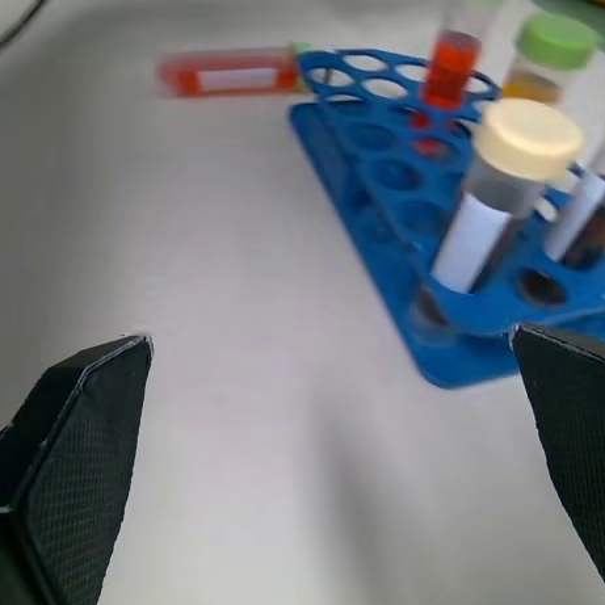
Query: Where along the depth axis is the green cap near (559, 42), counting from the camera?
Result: 228 millimetres
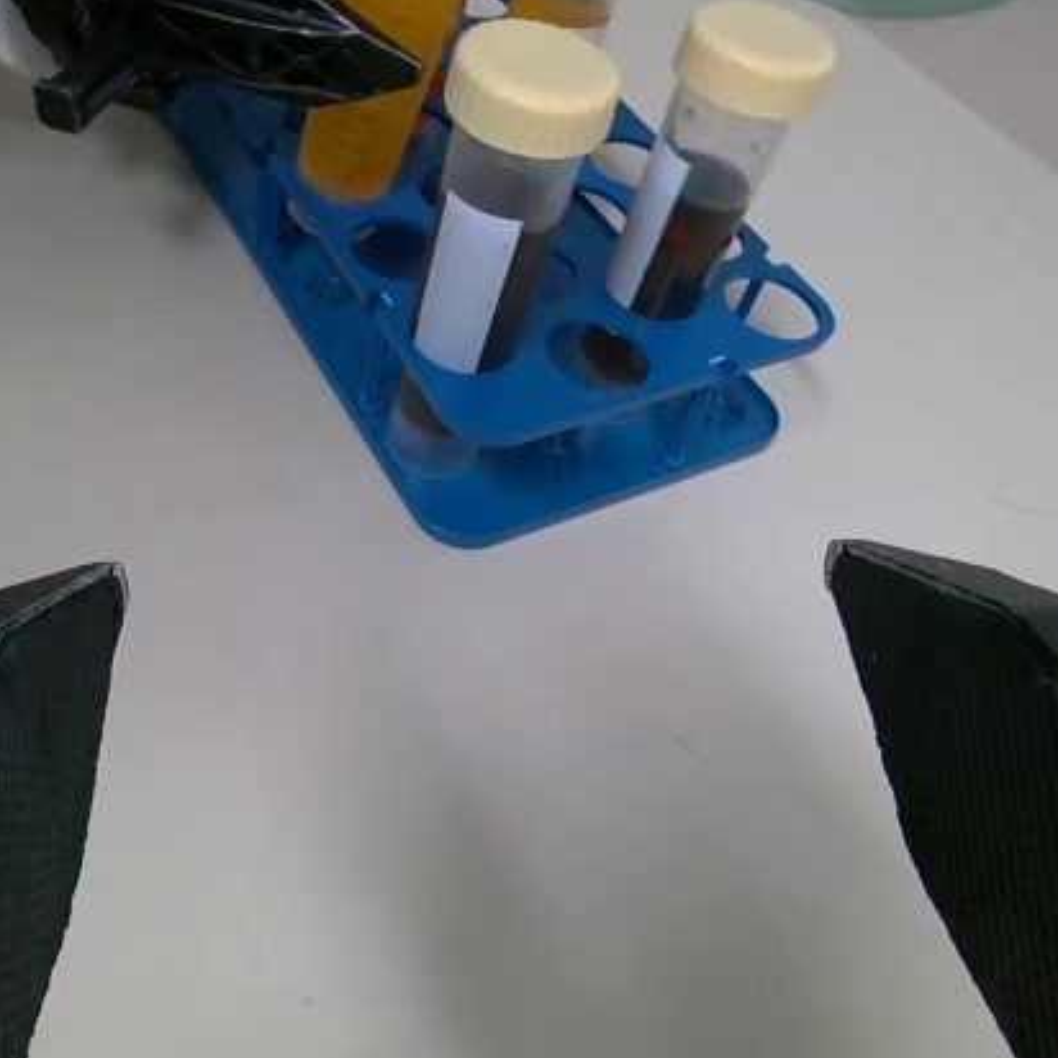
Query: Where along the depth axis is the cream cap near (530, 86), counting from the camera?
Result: 194 millimetres
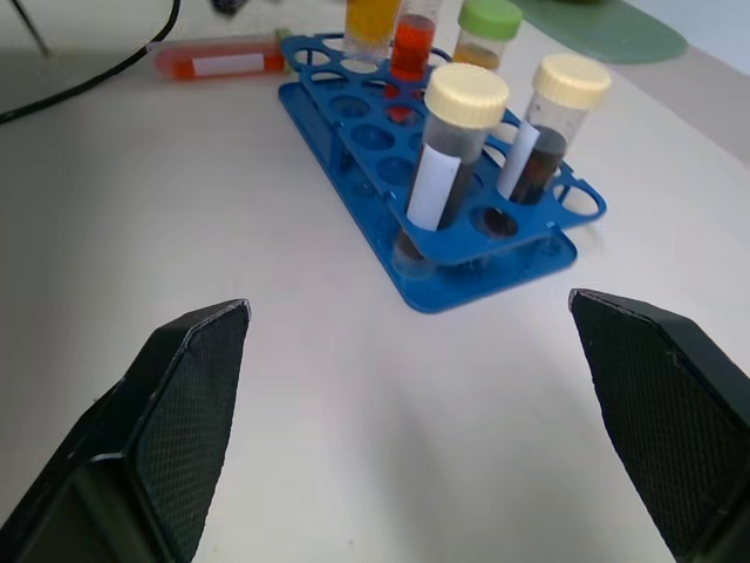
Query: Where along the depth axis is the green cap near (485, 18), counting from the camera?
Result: 246 millimetres
